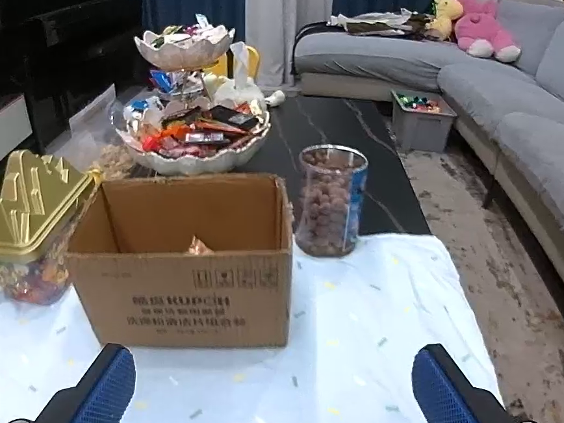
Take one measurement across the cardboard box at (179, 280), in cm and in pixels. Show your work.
True size ≈ 20.3 cm
Opposite edges: (179, 177), (179, 346)
Apparent size = 346 - 177 = 169 px
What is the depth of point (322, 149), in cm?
59.4
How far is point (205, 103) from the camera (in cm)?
82.4
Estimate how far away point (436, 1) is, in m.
2.167
